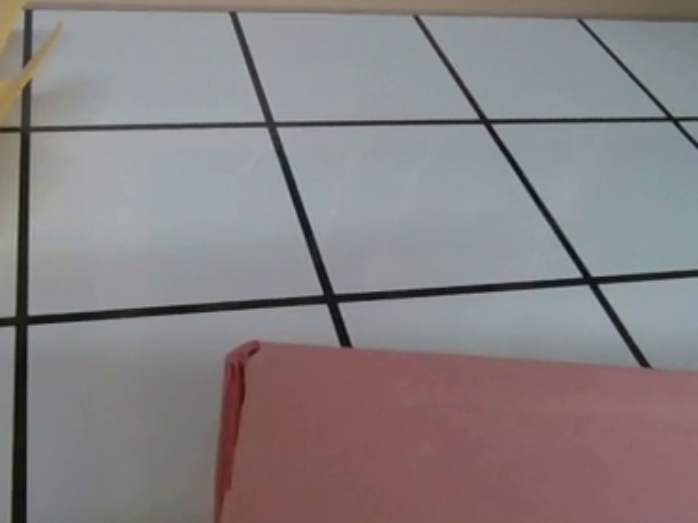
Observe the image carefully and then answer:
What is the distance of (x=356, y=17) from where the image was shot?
399 mm

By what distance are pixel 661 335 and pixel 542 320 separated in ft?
0.140

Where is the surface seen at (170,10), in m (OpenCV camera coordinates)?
(-0.094, -0.131, 0.389)

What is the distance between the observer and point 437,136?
335 millimetres

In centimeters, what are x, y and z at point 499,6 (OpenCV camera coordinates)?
(8.7, -15.0, 46.1)

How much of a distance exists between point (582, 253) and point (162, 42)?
0.686ft

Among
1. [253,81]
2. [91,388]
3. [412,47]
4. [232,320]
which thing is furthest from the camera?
[412,47]

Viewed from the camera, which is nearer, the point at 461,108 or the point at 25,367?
the point at 25,367

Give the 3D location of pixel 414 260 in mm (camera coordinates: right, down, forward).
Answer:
(23, 0, 274)

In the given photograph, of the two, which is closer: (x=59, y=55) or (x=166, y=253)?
(x=166, y=253)

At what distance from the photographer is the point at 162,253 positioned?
9.89 inches

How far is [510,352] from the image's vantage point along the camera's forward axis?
25.0 cm

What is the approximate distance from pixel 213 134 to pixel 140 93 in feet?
0.134

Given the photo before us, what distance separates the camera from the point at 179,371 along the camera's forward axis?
21.7cm

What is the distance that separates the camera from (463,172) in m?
0.318

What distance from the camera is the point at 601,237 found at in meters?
0.304

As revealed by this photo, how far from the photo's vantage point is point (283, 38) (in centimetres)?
37.2

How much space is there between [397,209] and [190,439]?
0.130 metres

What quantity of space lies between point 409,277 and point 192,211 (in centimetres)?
8.1

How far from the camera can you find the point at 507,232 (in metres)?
0.296

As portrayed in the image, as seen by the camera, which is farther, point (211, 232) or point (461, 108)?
point (461, 108)

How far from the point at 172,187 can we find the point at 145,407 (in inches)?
3.92

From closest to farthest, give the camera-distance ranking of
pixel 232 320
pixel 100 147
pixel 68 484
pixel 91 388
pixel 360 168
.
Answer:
pixel 68 484 < pixel 91 388 < pixel 232 320 < pixel 100 147 < pixel 360 168
